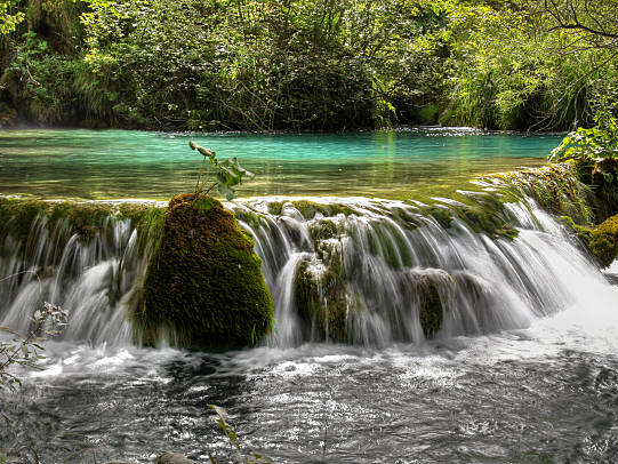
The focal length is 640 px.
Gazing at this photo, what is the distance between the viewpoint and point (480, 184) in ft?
21.7

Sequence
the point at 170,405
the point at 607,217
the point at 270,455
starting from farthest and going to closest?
the point at 607,217
the point at 170,405
the point at 270,455

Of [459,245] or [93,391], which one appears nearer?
[93,391]

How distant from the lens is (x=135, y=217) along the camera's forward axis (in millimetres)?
4892

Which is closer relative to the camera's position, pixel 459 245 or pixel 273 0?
pixel 459 245

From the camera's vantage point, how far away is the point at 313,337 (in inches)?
183

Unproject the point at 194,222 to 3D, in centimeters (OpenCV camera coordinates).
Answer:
(-83, -7, 467)

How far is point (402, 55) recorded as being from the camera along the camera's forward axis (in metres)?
18.4

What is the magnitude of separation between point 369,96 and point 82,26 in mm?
9647

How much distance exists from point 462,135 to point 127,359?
44.2 ft

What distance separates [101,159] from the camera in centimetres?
934

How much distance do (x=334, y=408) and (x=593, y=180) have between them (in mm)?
6185

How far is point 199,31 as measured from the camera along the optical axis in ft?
56.2

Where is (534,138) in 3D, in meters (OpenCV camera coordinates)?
(5.27, -2.18, 14.83)

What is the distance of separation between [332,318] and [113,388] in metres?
1.62

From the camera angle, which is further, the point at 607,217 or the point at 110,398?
the point at 607,217

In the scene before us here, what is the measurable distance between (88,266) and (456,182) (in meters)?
3.88

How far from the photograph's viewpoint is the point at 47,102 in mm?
19575

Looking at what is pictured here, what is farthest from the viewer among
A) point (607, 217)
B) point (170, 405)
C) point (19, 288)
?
point (607, 217)

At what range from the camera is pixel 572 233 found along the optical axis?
6.88 metres

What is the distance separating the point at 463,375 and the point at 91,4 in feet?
60.6

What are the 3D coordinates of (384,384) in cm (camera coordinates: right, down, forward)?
(46, 93, 390)

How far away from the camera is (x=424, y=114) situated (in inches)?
897
